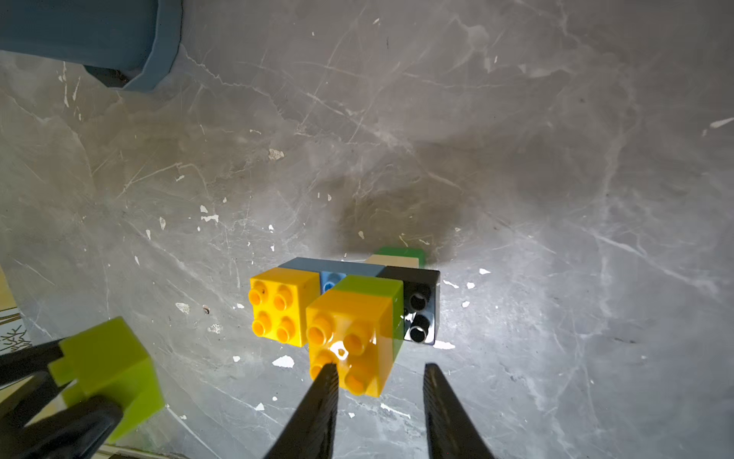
[request] What's the fingertip-to-target distance if the target is the yellow brick at pixel column 350, row 319, in cm? A rough figure will do.
[reply] Measured from the fingertips, the yellow brick at pixel column 350, row 319 is 2 cm away.
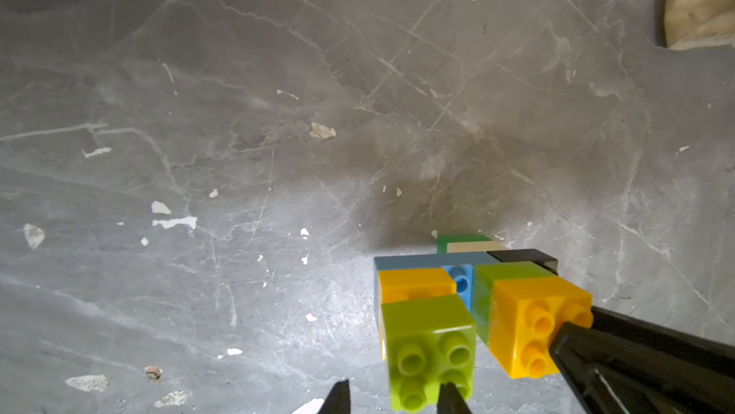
[request] What's the fingertip-to-target distance if the target is the square lime-green studded plastic brick at pixel column 429, row 326, in cm? A rough figure will do.
[reply] Measured from the fingertips, the square lime-green studded plastic brick at pixel column 429, row 326 is 3 cm away.
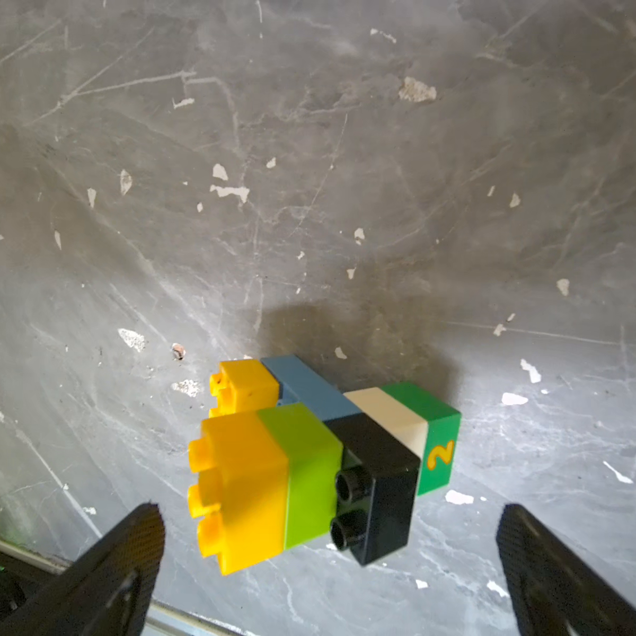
[request] What's the fingertip-to-target distance if the target is the lime brick at pixel column 312, row 449, in cm? A rough figure will do.
[reply] Measured from the fingertips, the lime brick at pixel column 312, row 449 is 2 cm away.
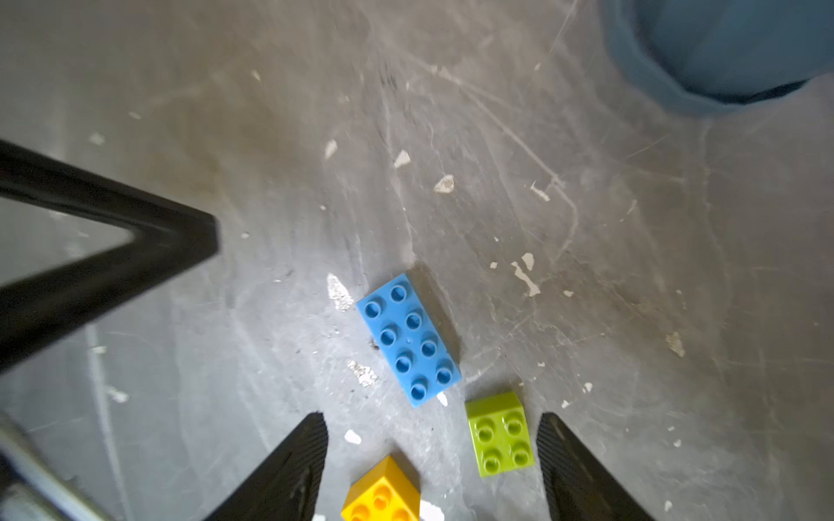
[request] What's the fingertip-to-target distance if the target is the square lime-green brick, in cm? A rough figure will do.
[reply] Measured from the fingertips, the square lime-green brick is 8 cm away.
